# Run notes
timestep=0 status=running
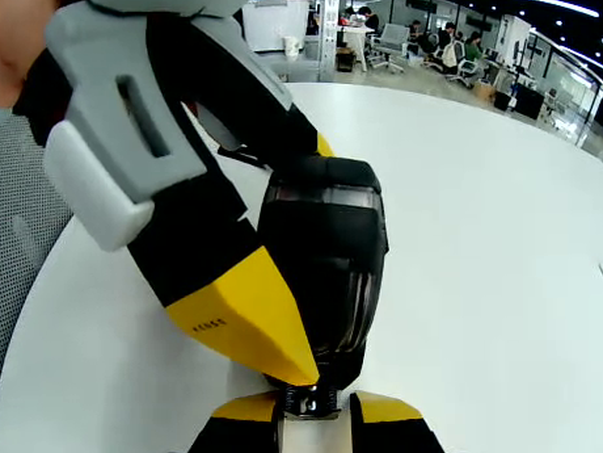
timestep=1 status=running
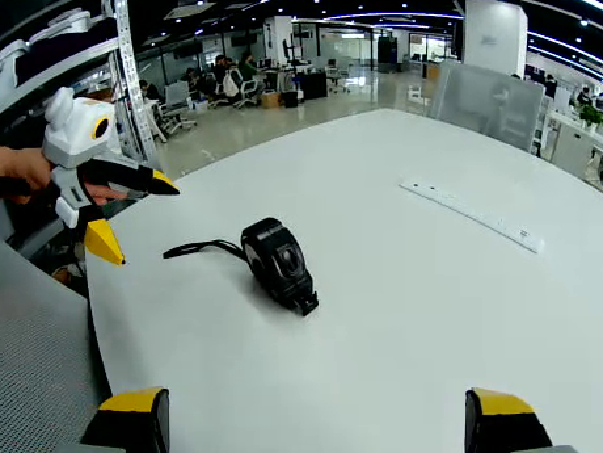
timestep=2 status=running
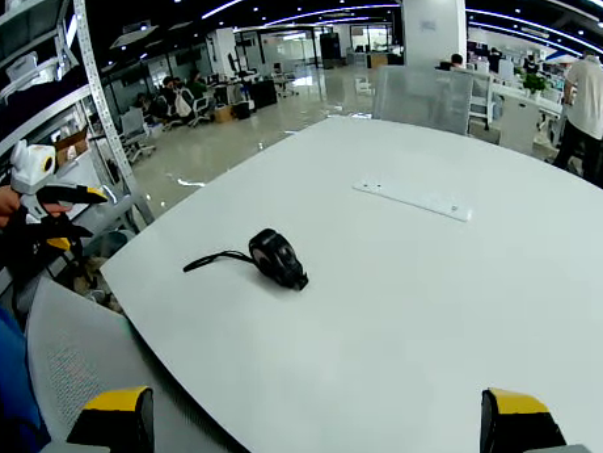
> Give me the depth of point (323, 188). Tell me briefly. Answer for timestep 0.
Its depth is about 91 millimetres.
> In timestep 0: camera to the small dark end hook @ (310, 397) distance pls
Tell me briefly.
Looks like 97 millimetres.
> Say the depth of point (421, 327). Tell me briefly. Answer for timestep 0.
Close to 140 millimetres.
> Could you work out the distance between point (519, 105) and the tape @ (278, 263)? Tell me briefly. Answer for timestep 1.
Best guess: 1042 millimetres.
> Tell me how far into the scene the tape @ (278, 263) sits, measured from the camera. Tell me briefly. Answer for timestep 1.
Around 287 millimetres.
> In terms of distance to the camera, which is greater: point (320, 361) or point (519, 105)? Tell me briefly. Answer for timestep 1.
Point (519, 105) is farther.
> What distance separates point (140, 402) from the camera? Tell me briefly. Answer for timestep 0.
Approximately 107 millimetres.
